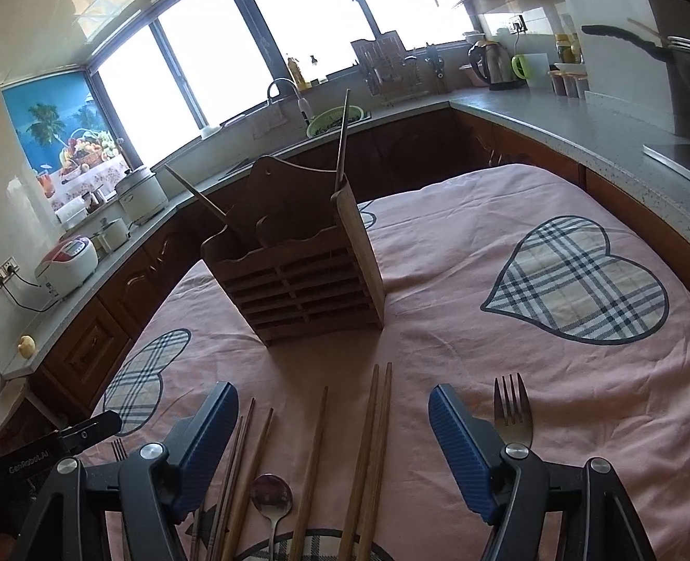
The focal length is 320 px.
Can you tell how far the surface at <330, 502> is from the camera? 0.186 m
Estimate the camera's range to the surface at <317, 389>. 0.280 m
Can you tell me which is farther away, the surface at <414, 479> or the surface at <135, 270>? The surface at <135, 270>
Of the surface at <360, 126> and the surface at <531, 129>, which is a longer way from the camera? The surface at <360, 126>
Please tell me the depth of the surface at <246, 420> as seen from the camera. 0.271 m
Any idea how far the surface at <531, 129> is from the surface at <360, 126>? 0.854 m
